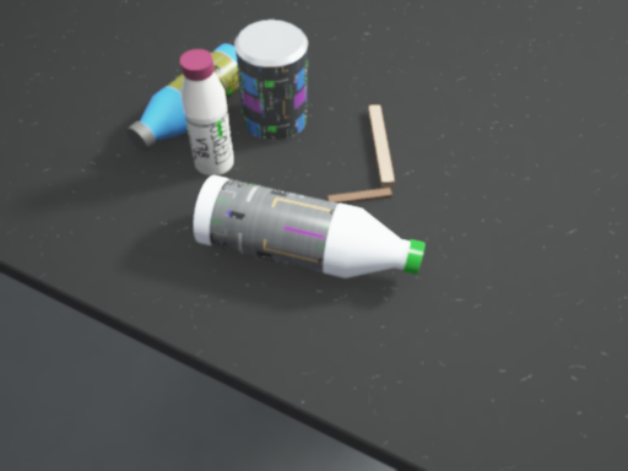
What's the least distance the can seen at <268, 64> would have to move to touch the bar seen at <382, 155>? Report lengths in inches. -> 2.9 in
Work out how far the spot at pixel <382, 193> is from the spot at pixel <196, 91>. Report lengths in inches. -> 8.4 in
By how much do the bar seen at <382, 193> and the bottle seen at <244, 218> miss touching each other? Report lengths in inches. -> 1.4 in
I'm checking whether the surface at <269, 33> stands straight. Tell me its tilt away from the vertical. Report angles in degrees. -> 90°
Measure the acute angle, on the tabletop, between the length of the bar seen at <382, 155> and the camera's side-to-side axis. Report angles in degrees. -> 86°
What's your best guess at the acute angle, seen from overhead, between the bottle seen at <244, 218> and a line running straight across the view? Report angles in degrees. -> 16°
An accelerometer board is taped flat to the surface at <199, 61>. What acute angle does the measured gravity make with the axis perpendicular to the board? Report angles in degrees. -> 1°
